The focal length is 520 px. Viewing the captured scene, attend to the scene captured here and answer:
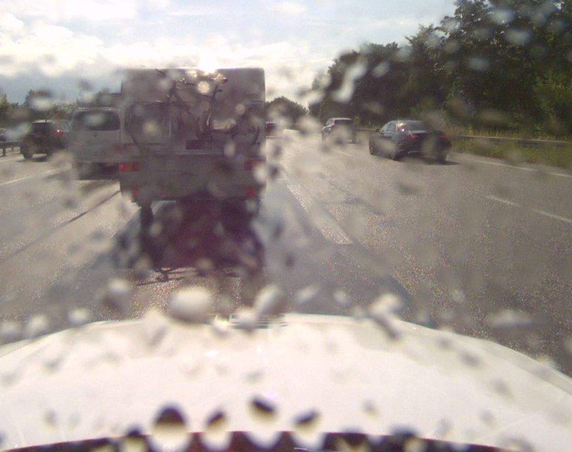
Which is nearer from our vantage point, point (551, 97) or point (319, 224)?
point (319, 224)

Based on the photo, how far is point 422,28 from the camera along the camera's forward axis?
46.5m

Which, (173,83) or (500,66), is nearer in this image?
(173,83)

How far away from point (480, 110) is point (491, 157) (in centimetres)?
1023

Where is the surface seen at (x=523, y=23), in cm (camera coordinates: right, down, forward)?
(1281, -1085, 2799)

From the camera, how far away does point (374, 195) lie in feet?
34.9

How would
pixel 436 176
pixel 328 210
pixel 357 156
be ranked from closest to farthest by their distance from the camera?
1. pixel 328 210
2. pixel 436 176
3. pixel 357 156

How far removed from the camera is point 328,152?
24293mm

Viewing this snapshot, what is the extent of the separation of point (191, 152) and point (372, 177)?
25.2 ft

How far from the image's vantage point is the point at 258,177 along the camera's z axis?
7.49 m

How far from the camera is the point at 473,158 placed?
20325 millimetres

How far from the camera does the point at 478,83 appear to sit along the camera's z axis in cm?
3057

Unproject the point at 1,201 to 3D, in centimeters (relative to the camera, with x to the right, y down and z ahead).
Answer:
(-556, -44, 975)

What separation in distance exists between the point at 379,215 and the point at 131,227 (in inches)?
147

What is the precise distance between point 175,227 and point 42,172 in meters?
10.0

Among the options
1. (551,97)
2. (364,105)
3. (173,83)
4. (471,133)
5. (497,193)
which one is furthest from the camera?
(364,105)

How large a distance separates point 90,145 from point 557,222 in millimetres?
11897

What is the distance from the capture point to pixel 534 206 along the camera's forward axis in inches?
370

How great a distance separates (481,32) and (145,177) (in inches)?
1138

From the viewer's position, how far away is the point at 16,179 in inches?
526

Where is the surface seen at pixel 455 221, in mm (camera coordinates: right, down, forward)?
(2420, -115, 7989)

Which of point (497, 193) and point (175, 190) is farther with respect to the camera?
point (497, 193)

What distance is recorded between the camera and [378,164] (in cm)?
1769
